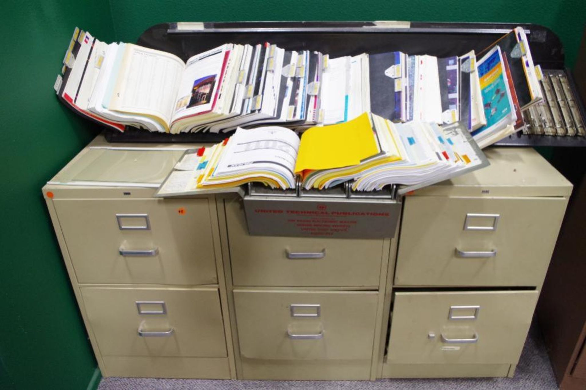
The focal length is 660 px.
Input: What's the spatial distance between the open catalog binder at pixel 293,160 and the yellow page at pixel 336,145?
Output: approx. 0.4 feet
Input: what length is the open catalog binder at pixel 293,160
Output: approx. 2.5 feet
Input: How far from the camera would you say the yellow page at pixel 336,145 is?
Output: approx. 5.3 feet
